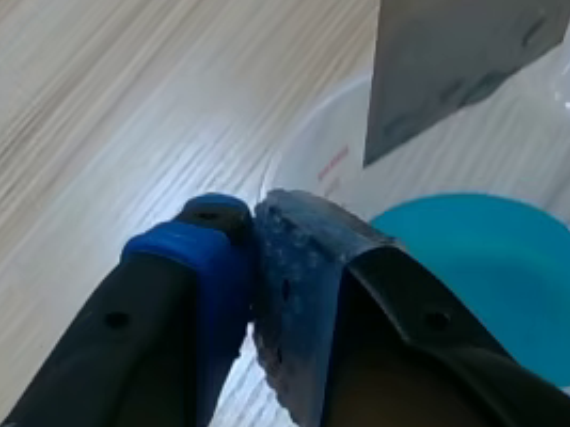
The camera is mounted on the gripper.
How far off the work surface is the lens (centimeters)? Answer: 24.2
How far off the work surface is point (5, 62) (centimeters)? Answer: 0.0
